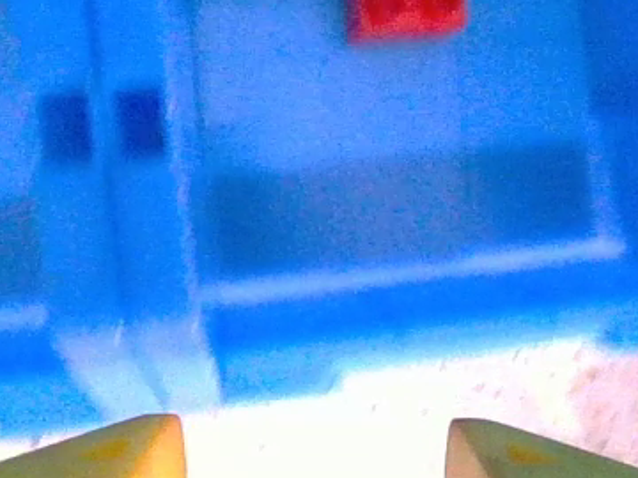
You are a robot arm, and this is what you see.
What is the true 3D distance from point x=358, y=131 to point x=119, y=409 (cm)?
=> 11.1 cm.
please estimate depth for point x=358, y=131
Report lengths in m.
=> 0.213 m.
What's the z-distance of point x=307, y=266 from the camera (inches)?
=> 8.5 in.
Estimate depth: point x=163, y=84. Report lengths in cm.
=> 9.9 cm.
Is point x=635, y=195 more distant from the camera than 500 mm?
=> No.
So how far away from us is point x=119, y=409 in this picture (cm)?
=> 14.4 cm.
